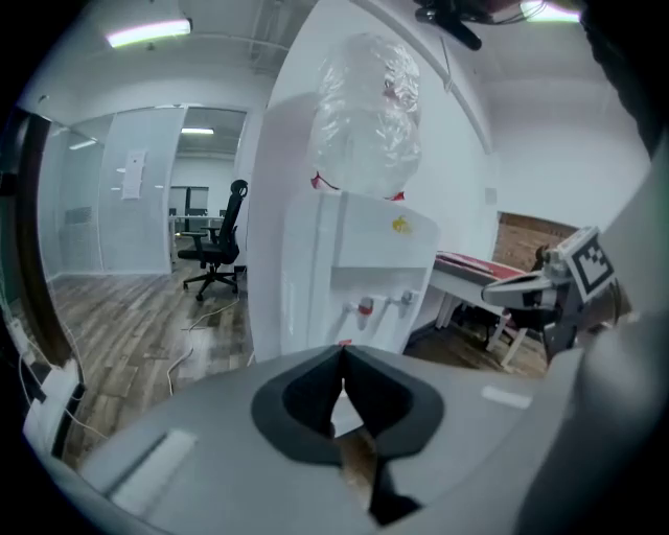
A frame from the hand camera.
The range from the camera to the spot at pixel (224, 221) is 1.237 m.
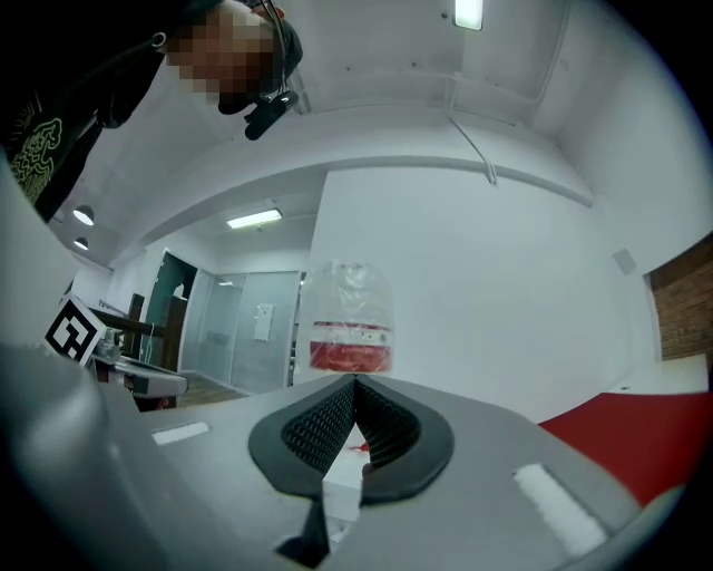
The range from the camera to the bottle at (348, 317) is 0.337 m.
